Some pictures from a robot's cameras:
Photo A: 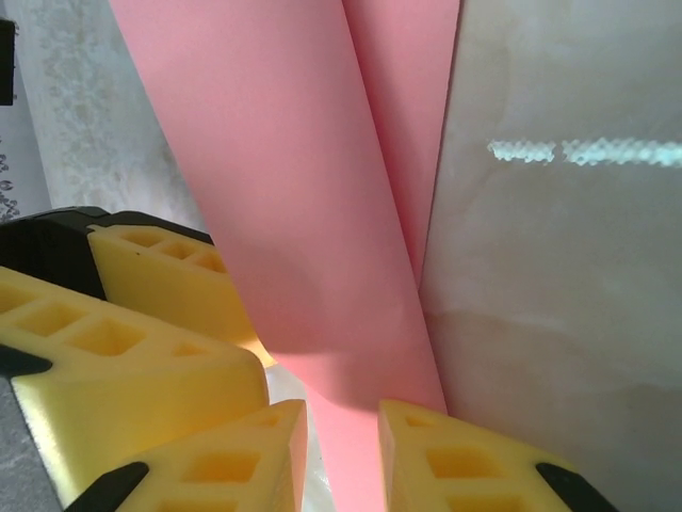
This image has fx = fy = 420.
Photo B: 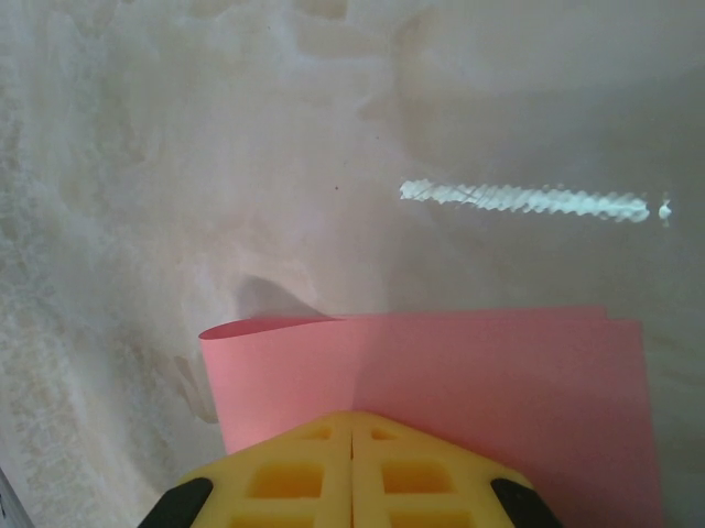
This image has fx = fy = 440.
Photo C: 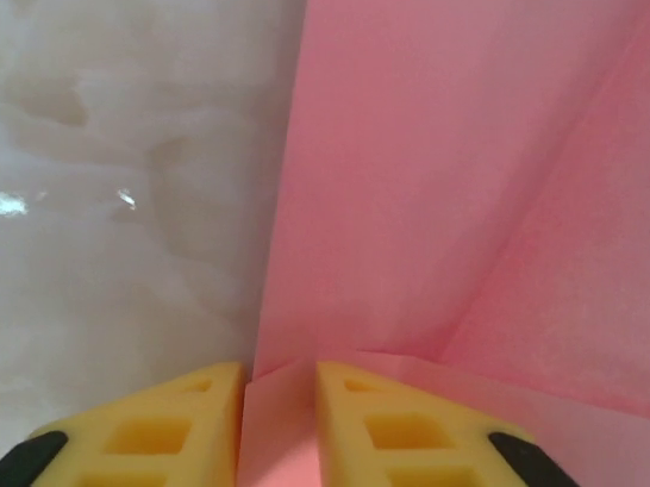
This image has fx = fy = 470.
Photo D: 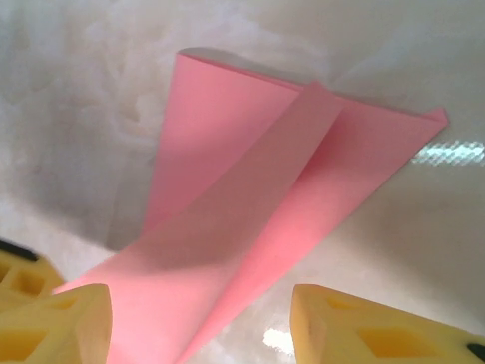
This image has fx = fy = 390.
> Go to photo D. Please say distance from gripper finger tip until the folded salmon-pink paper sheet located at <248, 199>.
3.1 centimetres
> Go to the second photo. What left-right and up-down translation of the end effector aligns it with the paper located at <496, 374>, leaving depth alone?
Right: 2.2 centimetres and up: 2.7 centimetres
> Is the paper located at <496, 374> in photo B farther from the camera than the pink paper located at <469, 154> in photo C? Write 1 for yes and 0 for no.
0
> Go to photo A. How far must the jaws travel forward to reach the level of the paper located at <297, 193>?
1.2 centimetres
